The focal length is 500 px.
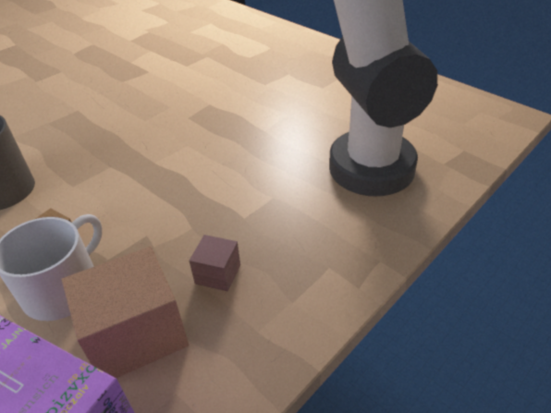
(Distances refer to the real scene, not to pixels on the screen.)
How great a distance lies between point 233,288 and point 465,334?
117.2cm

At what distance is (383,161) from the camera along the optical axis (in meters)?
0.693

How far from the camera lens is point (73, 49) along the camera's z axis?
108.6 cm

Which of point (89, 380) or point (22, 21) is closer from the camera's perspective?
point (89, 380)

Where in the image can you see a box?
(125, 313)

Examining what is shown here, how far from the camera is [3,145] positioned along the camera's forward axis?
680 millimetres

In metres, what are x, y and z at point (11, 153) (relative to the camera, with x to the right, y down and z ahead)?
(-0.355, -0.071, 0.696)

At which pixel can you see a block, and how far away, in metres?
(215, 262), 0.570 metres

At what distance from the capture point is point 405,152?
0.720 m

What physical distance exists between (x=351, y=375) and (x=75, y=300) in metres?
1.119

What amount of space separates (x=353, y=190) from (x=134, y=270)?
0.329 metres

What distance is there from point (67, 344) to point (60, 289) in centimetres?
6.0

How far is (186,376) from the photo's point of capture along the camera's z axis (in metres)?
0.515

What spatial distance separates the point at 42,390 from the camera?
28.8cm

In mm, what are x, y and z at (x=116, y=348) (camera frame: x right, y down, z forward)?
(-153, 138, 489)

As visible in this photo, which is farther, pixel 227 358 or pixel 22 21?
pixel 22 21

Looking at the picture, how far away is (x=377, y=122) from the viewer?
623 millimetres

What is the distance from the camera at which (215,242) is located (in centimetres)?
59.4
